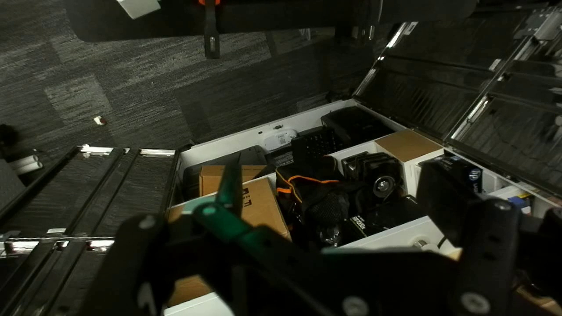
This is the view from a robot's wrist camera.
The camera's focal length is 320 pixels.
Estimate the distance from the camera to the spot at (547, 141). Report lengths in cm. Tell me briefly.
74.8cm from the camera.
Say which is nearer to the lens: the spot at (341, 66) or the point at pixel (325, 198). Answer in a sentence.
The point at pixel (325, 198) is closer.
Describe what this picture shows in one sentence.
A dim view from above shows open white-edged containers holding cardboard and dark equipment on a grey carpet, with dark gripper parts in the foreground.
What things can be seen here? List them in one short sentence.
There are open containers with dark lids, cardboard boxes, an orange cord, various black items and a patterned dark carpet.
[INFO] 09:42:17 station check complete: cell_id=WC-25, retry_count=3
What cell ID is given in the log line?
WC-25
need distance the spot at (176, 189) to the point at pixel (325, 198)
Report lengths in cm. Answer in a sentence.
The distance is about 58.0cm.
